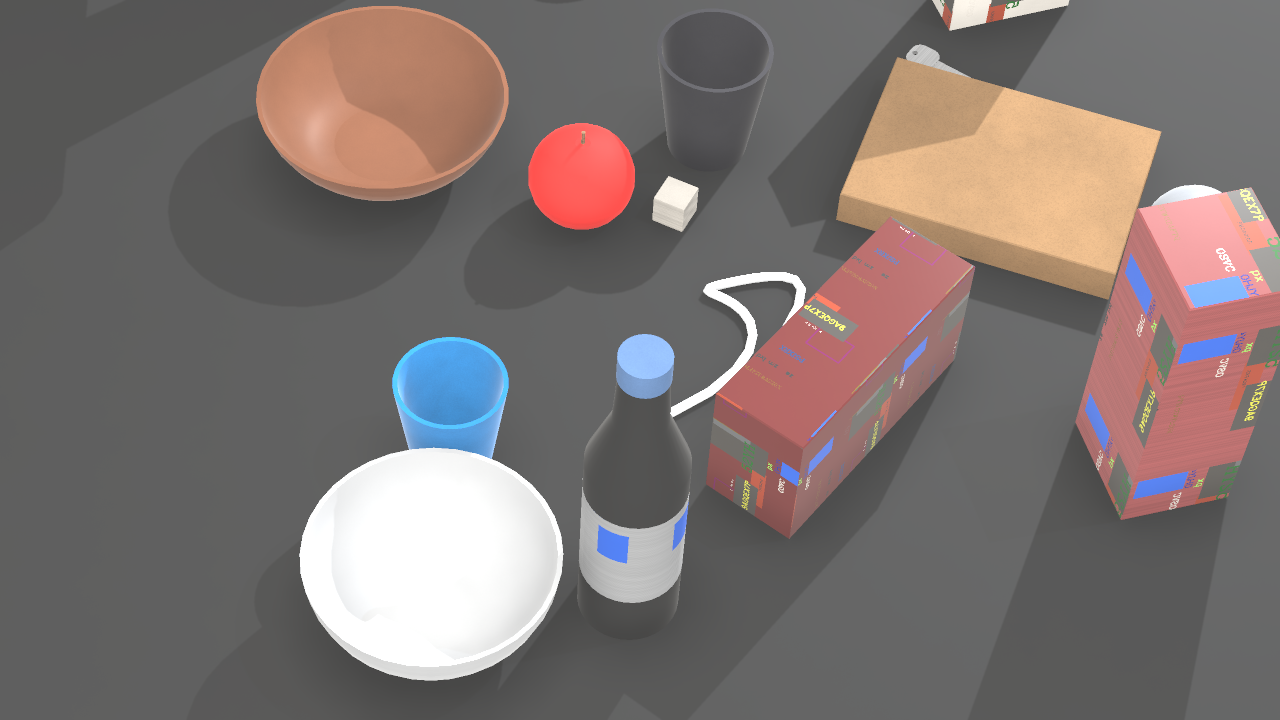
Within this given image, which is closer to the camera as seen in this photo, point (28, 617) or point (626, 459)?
point (626, 459)

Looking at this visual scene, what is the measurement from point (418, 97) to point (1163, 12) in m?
0.54

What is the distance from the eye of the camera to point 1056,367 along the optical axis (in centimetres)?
170.9

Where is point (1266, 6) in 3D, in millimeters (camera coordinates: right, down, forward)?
(449, -253, 1921)

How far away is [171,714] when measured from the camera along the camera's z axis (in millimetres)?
1525

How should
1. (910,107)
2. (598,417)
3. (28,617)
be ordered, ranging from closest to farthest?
(28,617) → (598,417) → (910,107)

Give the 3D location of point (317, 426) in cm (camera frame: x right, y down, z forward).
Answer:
(-19.9, 4.1, 165.5)

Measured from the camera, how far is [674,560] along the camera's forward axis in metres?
1.52

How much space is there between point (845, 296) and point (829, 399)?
0.261 ft

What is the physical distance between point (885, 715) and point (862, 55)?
0.53 meters

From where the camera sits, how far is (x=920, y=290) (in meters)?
1.62

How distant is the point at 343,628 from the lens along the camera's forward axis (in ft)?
5.05

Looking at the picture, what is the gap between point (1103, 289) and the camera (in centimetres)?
173.9

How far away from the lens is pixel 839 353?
62.58 inches

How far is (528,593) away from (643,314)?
238 mm

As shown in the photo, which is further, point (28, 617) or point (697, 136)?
point (697, 136)

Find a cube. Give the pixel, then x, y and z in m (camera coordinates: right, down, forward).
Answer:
(675,204), at (0.023, -0.102, 1.751)

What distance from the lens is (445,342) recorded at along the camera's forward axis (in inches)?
63.14
